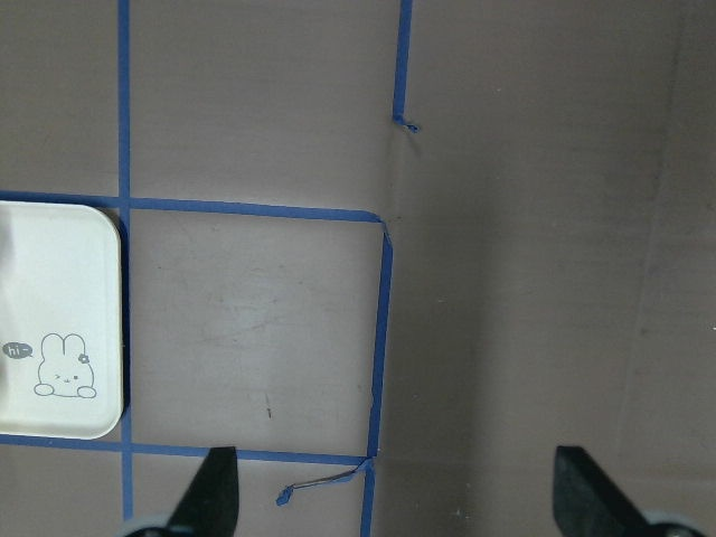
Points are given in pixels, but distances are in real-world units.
As the crow flies, point (x=396, y=206) to point (x=699, y=375) is 0.332 m.
Looking through the camera, point (x=271, y=36) is about 0.442 m away.
Seen from the camera, point (x=699, y=375) lies at a depth of 0.493 m.
